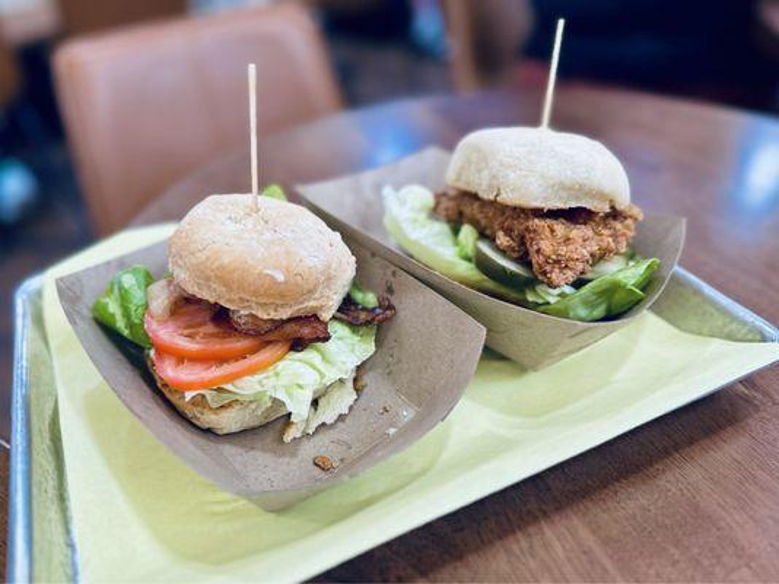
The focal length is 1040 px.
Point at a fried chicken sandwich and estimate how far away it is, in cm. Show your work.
Position in the image: (530, 224)
Opposite edges: (387, 189), (655, 262)
Span in pixels = sqrt((655 - 387)**2 + (262 - 189)**2) = 278 px
True span ~ 16.1 cm
Distance from the camera = focal length * true span / span in pixels = 1040 * 16.1 / 278 = 60.2 cm
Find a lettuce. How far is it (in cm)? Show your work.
Position in the image: (302, 371)
Opposite edges: (187, 397), (374, 340)
Span in pixels = sqrt((374 - 187)**2 + (397 - 340)**2) = 195 px
True span ~ 10.4 cm
Distance from the camera = focal length * true span / span in pixels = 1040 * 10.4 / 195 = 55.5 cm
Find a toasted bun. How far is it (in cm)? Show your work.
Position in the image: (539, 170)
Opposite edges: (452, 158), (629, 184)
Span in pixels = sqrt((629 - 452)**2 + (184 - 158)**2) = 179 px
True span ~ 10.3 cm
Distance from the camera = focal length * true span / span in pixels = 1040 * 10.3 / 179 = 59.8 cm
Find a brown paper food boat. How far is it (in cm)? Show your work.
Position in the image: (355, 438)
Opposite edges: (110, 386), (463, 389)
Span in pixels = sqrt((463 - 110)**2 + (389 - 386)**2) = 353 px
True span ~ 18.7 cm
Distance from the camera = focal length * true span / span in pixels = 1040 * 18.7 / 353 = 55.1 cm
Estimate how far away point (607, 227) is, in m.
0.603
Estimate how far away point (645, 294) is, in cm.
59.0
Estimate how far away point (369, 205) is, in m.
0.713
